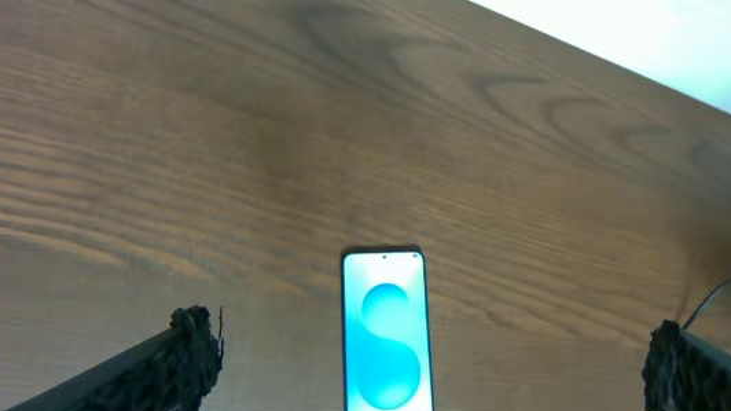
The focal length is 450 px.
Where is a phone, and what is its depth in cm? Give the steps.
Pixel: (388, 345)
Opposite edges: (344, 345), (429, 342)
Apparent span = √((429 - 344)² + (345 - 342)²) = 85 px
Actual span ≈ 7.3 cm
Depth = focal length · actual span / apparent span = 450 · 7.3 / 85 = 38.6 cm
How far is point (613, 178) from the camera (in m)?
0.531
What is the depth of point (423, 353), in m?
0.383
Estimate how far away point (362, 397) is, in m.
0.357
